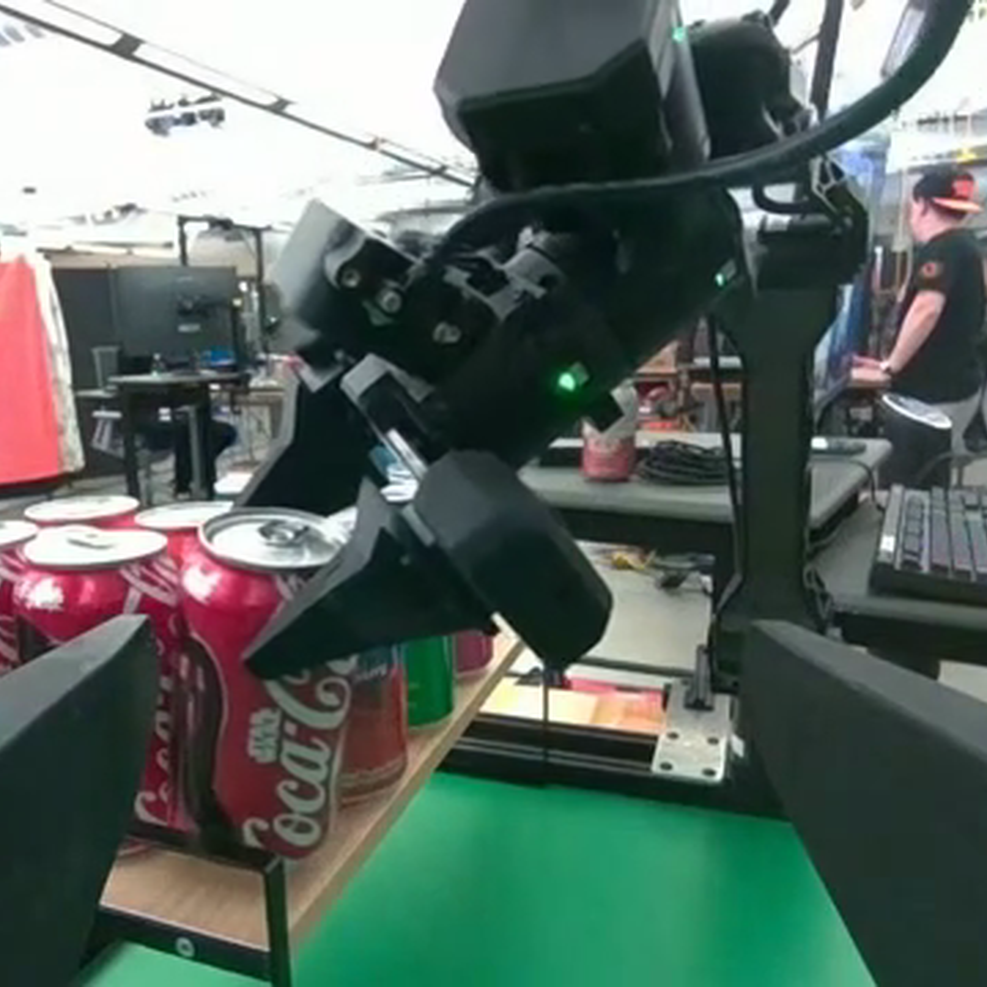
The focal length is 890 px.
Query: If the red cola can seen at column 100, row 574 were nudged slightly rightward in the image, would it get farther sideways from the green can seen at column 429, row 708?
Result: no
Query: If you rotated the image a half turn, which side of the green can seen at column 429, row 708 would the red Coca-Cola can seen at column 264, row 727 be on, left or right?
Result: right
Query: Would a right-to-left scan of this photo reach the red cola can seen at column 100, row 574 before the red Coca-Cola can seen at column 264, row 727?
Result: no
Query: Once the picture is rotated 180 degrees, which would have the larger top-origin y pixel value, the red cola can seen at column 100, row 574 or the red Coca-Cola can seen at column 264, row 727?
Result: the red cola can
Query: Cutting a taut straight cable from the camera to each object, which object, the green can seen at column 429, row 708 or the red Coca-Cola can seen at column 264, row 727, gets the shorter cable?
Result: the red Coca-Cola can
